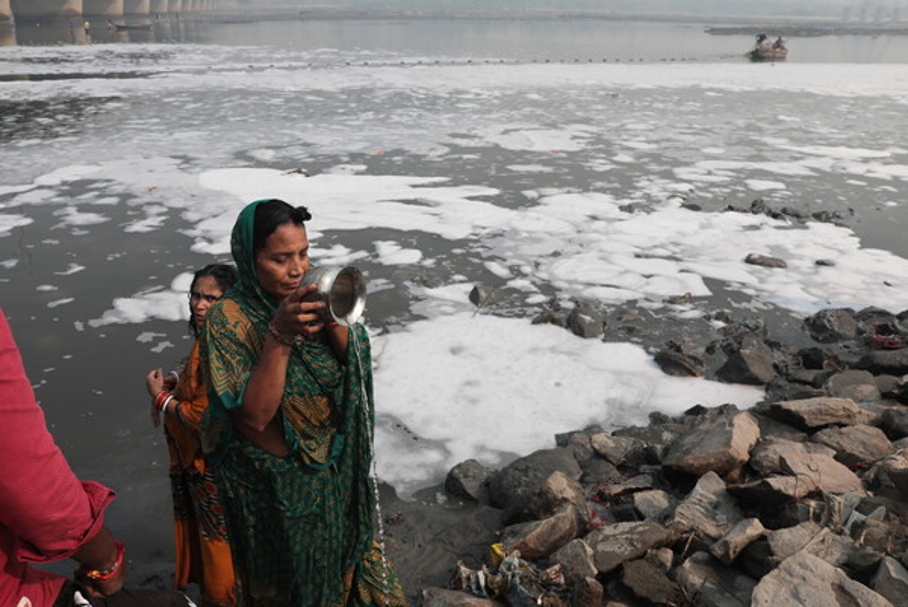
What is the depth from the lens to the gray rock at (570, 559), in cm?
266.0
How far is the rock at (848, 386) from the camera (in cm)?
428.5
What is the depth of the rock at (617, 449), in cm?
377.5
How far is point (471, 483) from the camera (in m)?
3.613
